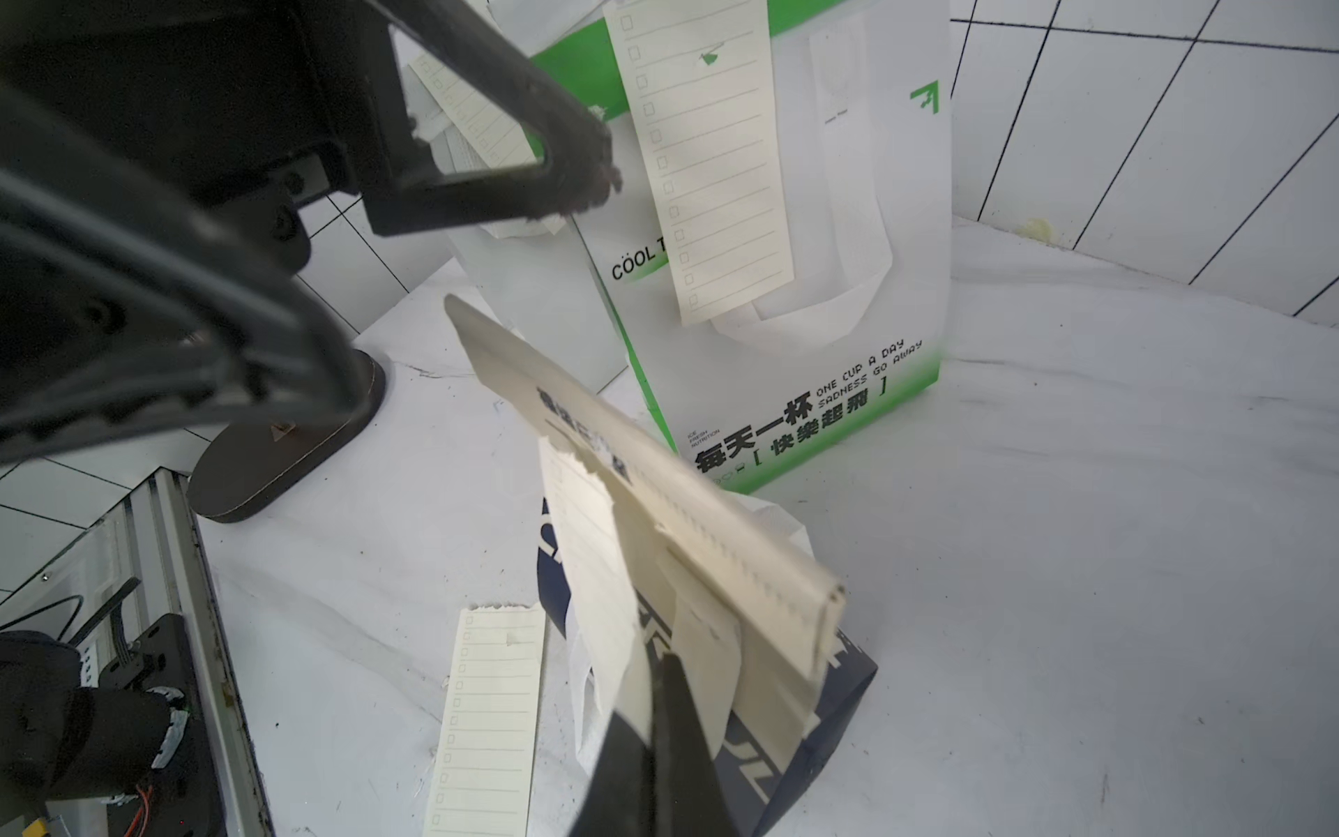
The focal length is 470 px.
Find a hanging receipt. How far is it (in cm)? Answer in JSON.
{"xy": [716, 160], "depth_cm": 21.9}
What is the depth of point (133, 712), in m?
0.33
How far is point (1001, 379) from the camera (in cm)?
34.6
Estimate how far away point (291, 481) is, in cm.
47.1
